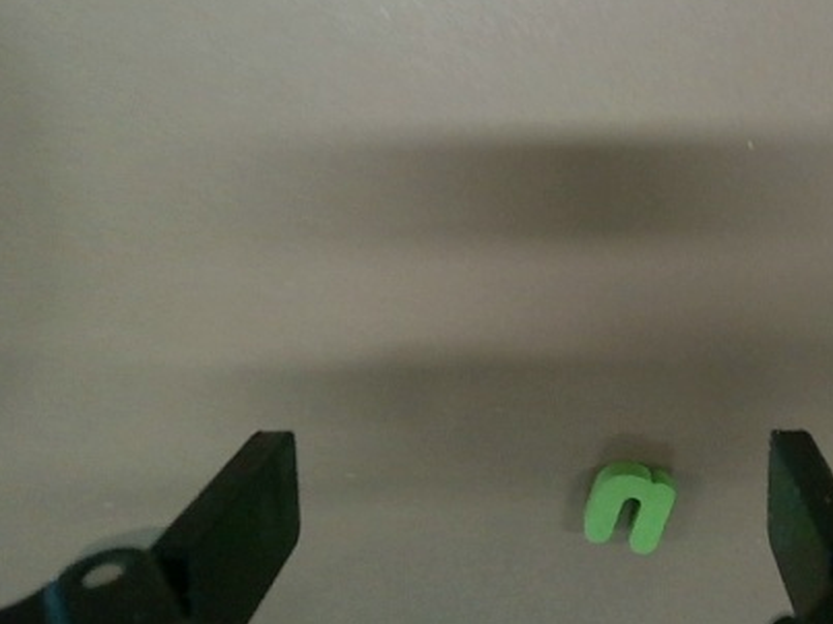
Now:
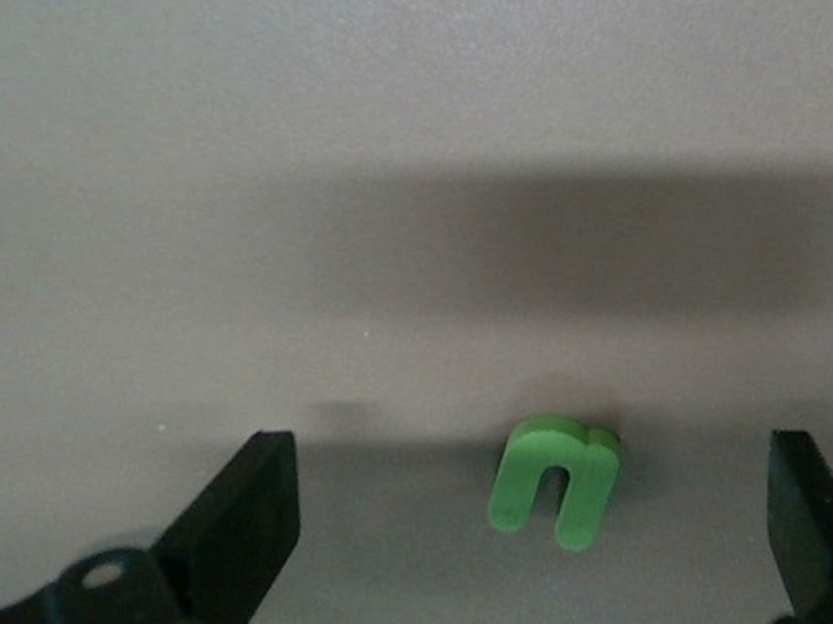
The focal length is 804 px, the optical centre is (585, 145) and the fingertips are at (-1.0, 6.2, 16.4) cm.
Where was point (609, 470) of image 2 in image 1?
[668, 499]
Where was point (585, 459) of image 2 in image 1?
[652, 492]
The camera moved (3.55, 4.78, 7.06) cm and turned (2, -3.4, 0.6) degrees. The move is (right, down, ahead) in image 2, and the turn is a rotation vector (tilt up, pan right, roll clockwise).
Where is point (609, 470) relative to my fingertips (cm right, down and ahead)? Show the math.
In image 1: (668, 499)
Lens distortion: small
With the camera's turn undone = (668, 499) rotated by (-2, 3.4, -0.6) degrees = (722, 535)
Shift in x = 722 - 609 = 113 px
Pixels from centre = 722 - 585 = 137 px
Depth = (focal length × move right - pixels from centre × move ahead) / shift = (804 × 3.55 - 137 × 7.06) / 113 = (2854.2 - 967.22) / 113 = 1886.98 / 113 = 16.7 cm
Right of the camera = (x - centre x) × depth / focal length = (609 - 585) × 16.7 / 804 = 0.5 cm
Down from the camera = (y - centre y) × depth / focal length = (470 - 145) × 16.7 / 804 = 6.8 cm
From the fingertips = (right, down, depth) - fingertips = (0.5, 6.8, 16.7) - (-1.0, 6.2, 16.4) = (1.5, 0.6, 0.3) cm
Between the fingers? yes
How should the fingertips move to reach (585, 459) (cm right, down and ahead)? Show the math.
In image 1: (652, 492)
Lens distortion: small
With the camera's turn undone = (652, 492) rotated by (-2, 3.4, -0.6) degrees = (706, 527)
Shift in x = 706 - 585 = 121 px
Pixels from centre = 706 - 585 = 121 px
Depth = (focal length × move right - pixels from centre × move ahead) / shift = (804 × 3.55 - 121 × 7.06) / 121 = (2854.2 - 854.26) / 121 = 1999.94 / 121 = 16.5 cm
Right of the camera = (x - centre x) × depth / focal length = (585 - 585) × 16.5 / 804 = 0.0 cm
Down from the camera = (y - centre y) × depth / focal length = (459 - 145) × 16.5 / 804 = 6.4 cm
From the fingertips = (right, down, depth) - fingertips = (0.0, 6.4, 16.5) - (-1.0, 6.2, 16.4) = (1.0, 0.2, 0.1) cm
Between the fingers? yes
